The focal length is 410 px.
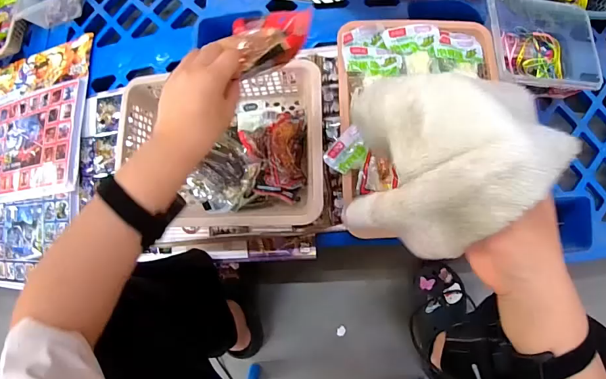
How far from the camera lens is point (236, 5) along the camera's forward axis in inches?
28.37

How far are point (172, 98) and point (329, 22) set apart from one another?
46.4cm

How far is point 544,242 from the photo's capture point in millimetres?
196

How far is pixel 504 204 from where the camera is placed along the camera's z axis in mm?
182

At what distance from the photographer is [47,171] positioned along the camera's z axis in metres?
0.716

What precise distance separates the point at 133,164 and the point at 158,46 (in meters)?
0.515

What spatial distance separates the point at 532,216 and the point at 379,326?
62.9cm

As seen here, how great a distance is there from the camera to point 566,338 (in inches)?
8.21

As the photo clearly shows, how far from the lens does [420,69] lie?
581 mm

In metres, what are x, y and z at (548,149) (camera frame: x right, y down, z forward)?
(0.121, -0.022, 0.174)

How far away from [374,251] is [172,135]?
0.551m

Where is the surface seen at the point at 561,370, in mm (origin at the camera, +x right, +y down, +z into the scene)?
(173, 123, 213)

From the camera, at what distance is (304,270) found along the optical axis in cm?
83.6

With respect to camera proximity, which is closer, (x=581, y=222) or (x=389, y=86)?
(x=389, y=86)

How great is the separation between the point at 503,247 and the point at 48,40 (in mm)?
1018

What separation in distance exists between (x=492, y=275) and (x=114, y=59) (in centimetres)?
80.2

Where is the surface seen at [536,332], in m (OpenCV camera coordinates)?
(0.147, 0.091, 0.214)

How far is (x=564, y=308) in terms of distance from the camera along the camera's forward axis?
204mm

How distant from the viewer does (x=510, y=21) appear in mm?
650
